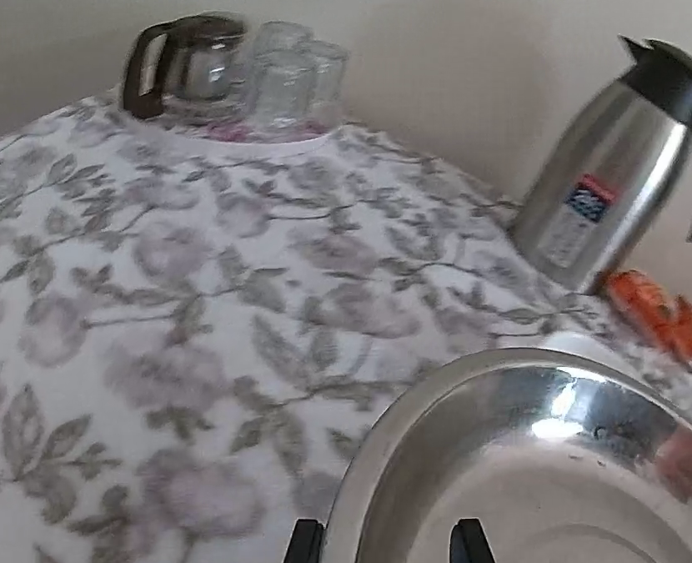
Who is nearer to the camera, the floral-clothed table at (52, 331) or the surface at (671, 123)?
the floral-clothed table at (52, 331)
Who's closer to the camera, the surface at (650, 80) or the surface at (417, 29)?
the surface at (650, 80)
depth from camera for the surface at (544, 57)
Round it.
55 cm
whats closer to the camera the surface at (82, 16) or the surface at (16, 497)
the surface at (16, 497)
